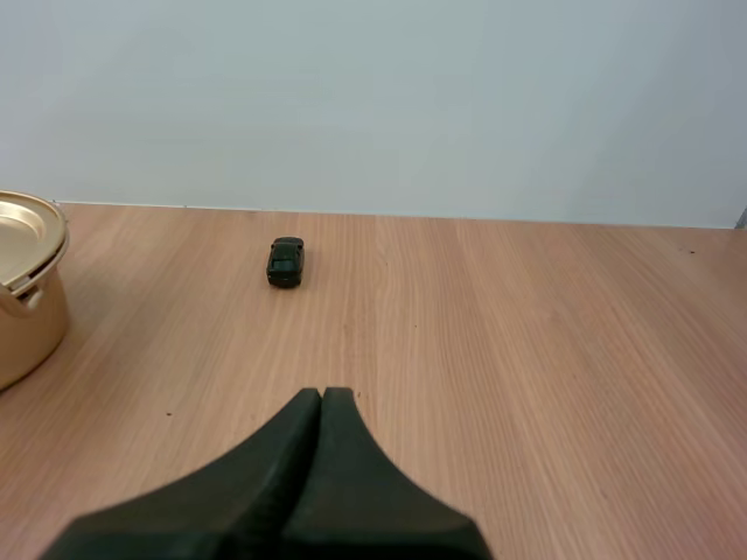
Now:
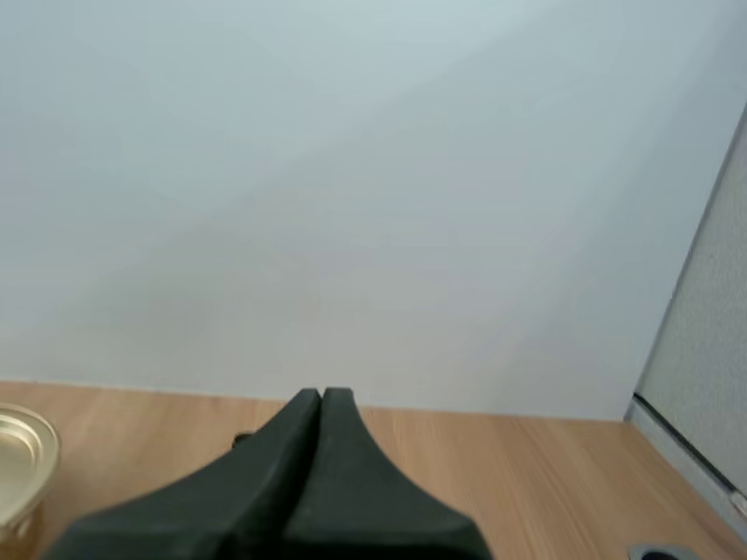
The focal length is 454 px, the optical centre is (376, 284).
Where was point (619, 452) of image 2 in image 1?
[732, 257]
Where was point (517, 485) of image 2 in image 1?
[611, 287]
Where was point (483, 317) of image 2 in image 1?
[571, 90]
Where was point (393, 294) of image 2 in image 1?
[456, 60]
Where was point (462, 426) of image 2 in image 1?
[538, 234]
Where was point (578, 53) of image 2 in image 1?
out of view
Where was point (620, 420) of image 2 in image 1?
[730, 228]
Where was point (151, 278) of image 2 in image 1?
[154, 56]
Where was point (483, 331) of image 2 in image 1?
[570, 110]
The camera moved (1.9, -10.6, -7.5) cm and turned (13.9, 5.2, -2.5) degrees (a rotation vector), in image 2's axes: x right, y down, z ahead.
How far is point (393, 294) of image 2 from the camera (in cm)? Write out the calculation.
Match in image 1: (456, 60)
Lens distortion: small
Without the rotation = (456, 60) rotated by (-13.9, -5.2, 2.5) degrees = (416, 189)
Shift in y = 189 - 294 = -105 px
Pixels from centre = 189 - 284 = -95 px
Depth = (focal length · move down - pixels from centre · move ahead) / shift = (454 · (-10.6) - (-95) · (-7.5)) / (-105) = (-4812.4 - 712.5) / (-105) = -5524.9 / (-105) = 52.6 cm
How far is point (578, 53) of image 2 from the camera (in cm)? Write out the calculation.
Match in image 1: out of view, so can't triangulate
Estimated depth ≈ 43.7 cm
